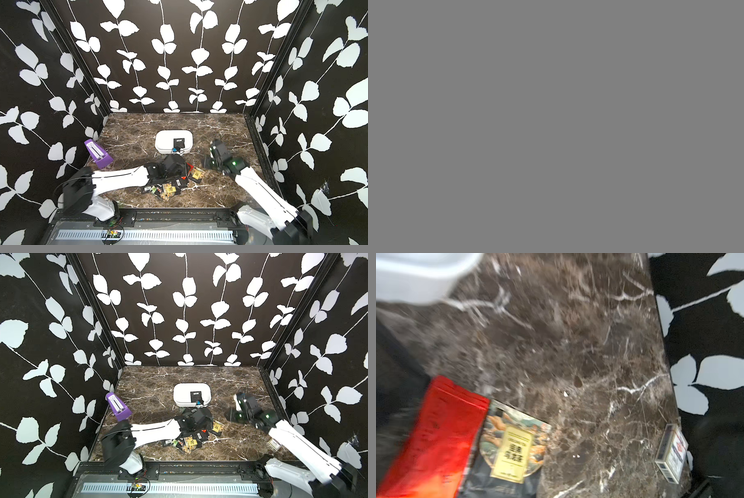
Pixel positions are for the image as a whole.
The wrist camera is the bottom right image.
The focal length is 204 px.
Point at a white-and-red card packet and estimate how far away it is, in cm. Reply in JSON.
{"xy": [672, 453], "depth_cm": 37.9}
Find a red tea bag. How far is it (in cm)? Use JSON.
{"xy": [433, 455], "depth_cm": 16.4}
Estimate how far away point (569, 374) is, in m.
0.283
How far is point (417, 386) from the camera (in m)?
0.173
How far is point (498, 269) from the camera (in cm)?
23.9
